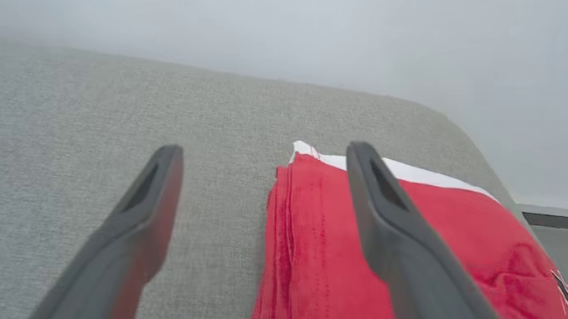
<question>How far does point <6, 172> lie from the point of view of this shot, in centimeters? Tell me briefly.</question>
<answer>The range from the camera to point <6, 172> is 25.9 centimeters.</answer>
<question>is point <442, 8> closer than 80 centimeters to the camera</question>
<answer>yes</answer>
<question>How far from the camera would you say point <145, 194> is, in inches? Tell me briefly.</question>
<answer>The range from the camera to point <145, 194> is 3.6 inches.</answer>
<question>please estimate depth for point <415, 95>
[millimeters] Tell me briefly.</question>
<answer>The camera sees point <415, 95> at a depth of 639 millimeters.</answer>
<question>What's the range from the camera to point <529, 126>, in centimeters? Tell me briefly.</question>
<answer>Measured from the camera, point <529, 126> is 69.1 centimeters away.</answer>
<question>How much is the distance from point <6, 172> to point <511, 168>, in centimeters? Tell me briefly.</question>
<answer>The Euclidean distance from point <6, 172> to point <511, 168> measures 76.9 centimeters.</answer>
